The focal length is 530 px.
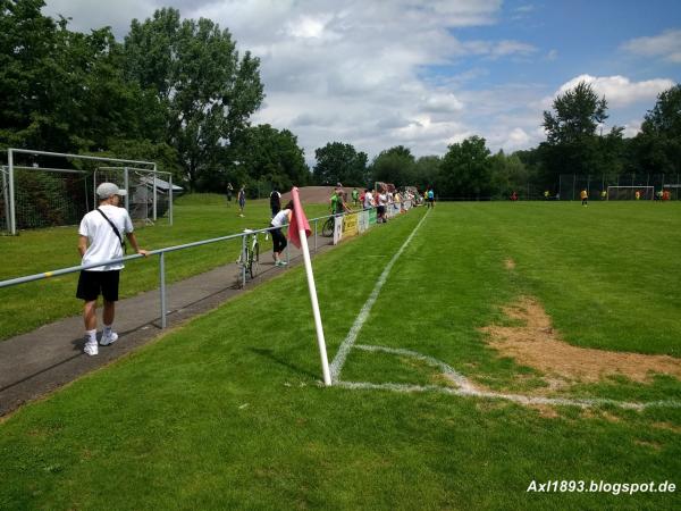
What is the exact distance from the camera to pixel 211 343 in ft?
21.2

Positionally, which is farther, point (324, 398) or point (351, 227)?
point (351, 227)

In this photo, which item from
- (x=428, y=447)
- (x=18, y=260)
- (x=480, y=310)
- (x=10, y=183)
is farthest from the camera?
(x=10, y=183)

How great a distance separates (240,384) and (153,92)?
50.7m

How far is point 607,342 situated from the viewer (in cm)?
628

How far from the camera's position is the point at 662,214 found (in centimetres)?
3481

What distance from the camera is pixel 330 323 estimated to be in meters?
7.25

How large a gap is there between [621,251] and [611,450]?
12.8 meters

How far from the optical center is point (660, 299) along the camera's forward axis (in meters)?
8.66

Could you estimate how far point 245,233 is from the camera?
10.6m

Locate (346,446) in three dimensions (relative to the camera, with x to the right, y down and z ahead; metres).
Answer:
(0.05, 1.38, 3.79)

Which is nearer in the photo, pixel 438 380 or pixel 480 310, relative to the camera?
pixel 438 380

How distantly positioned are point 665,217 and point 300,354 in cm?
3208

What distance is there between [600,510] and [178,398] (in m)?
3.45

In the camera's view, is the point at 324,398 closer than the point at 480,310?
Yes

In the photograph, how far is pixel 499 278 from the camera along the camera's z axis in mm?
10711

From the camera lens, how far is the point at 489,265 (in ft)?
41.2

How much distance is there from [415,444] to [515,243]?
14456 mm

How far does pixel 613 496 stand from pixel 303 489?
6.21 ft

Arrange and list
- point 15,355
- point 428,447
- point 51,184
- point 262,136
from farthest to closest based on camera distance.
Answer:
point 262,136 → point 51,184 → point 15,355 → point 428,447

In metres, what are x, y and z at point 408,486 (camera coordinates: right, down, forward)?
(0.42, 1.45, 3.30)

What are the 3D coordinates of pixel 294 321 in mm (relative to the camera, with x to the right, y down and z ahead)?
(-648, 935, 7402)

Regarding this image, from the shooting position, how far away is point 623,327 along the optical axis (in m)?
6.93
